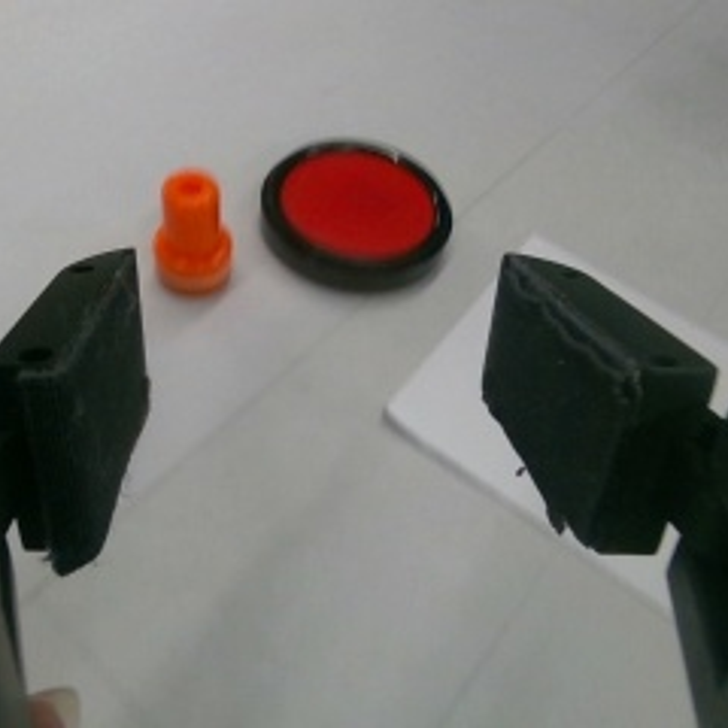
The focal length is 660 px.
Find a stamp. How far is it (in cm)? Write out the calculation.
Location: (189, 232)
Endpoints: (192, 171), (192, 295)
Apparent size = 295 - 171 = 124 px
True size ≈ 3.9 cm
Distance from the camera = focal length · true size / apparent size = 660 · 3.9 / 124 = 20.8 cm
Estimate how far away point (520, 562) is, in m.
0.176
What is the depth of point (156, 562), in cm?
16.8
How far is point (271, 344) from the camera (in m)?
0.210
